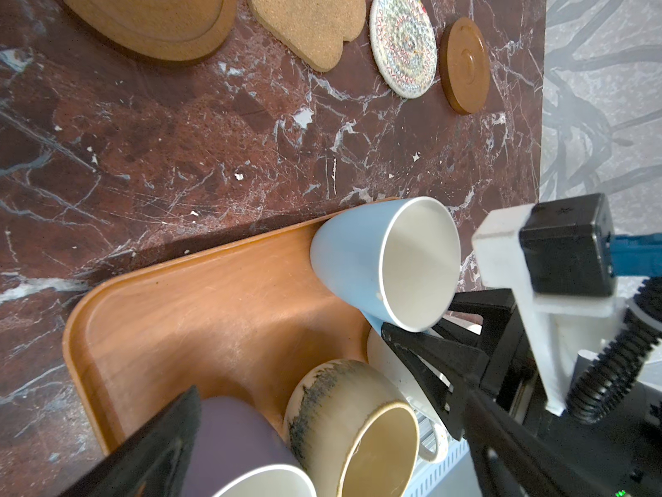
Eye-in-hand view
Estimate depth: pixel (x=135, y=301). 180mm.
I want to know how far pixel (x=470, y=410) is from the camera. 91mm.
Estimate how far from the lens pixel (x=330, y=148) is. 263mm.
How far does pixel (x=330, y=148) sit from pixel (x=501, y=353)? 203mm.
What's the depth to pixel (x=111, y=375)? 175mm.
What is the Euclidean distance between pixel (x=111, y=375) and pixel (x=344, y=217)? 180mm.
